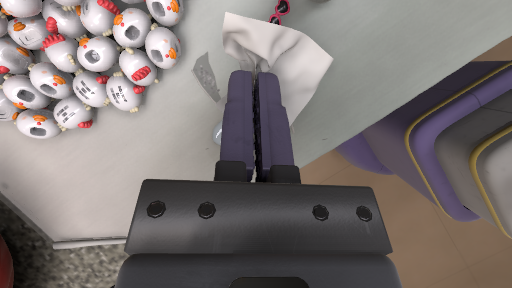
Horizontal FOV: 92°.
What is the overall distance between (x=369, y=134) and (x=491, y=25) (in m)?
0.544

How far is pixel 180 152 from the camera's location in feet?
0.701

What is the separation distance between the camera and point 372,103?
0.659ft

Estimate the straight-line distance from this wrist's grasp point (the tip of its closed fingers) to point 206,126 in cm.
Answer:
9.1

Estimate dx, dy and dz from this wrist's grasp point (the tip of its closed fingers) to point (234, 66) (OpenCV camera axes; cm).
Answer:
(-1.5, -3.0, 6.5)

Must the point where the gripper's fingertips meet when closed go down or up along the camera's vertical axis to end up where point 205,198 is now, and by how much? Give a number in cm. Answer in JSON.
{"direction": "down", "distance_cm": 4.6}

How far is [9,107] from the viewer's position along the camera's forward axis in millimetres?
184

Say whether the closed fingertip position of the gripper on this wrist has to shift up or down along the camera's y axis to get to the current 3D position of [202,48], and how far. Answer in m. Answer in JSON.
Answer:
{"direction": "up", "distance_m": 0.042}

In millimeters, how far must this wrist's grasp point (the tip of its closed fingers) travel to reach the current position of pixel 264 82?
13

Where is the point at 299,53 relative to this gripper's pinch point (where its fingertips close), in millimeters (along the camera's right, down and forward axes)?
(23, -15, -2)

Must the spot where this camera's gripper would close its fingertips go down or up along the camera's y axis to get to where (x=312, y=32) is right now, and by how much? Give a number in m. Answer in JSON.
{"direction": "up", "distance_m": 0.053}

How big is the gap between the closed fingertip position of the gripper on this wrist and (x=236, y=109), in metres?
0.030

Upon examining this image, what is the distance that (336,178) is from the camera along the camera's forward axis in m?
1.045

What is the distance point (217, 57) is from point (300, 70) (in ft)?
0.282

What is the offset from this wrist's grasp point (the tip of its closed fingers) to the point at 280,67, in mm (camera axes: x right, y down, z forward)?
(14, -9, 2)

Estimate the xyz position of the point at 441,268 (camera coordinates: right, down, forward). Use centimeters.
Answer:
(89.3, 59.9, 119.0)

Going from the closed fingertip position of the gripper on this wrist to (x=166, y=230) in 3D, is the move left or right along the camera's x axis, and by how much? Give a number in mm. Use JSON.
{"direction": "left", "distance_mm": 21}

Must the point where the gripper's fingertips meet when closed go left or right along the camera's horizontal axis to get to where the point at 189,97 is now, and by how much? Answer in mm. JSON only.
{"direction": "left", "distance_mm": 52}

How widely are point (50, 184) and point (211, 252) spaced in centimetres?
23.9

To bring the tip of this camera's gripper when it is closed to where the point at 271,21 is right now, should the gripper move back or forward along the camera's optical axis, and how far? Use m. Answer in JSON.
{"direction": "forward", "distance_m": 0.054}
